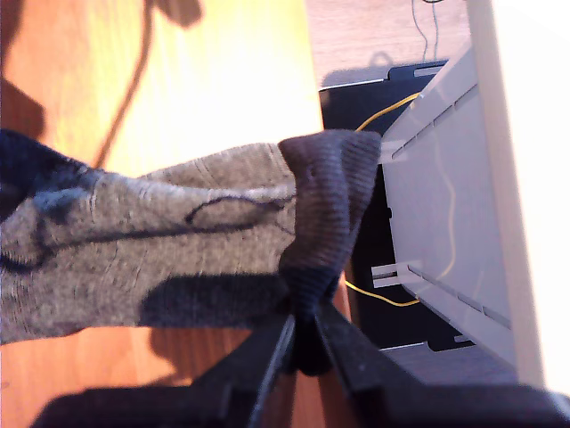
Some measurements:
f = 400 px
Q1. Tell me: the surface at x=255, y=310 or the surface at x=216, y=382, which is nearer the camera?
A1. the surface at x=216, y=382

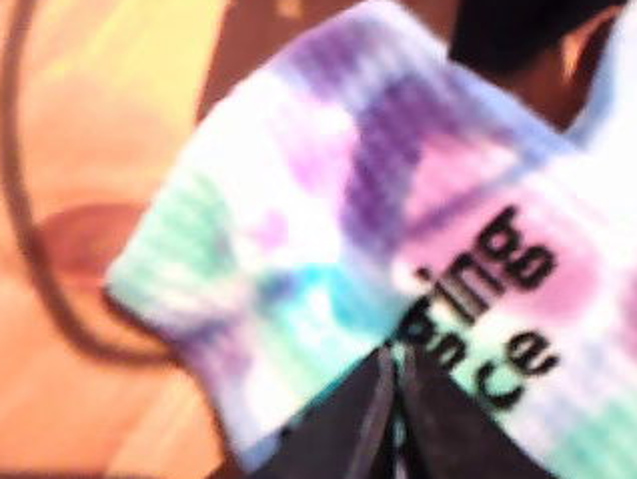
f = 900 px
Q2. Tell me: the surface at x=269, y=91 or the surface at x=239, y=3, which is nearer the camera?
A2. the surface at x=269, y=91

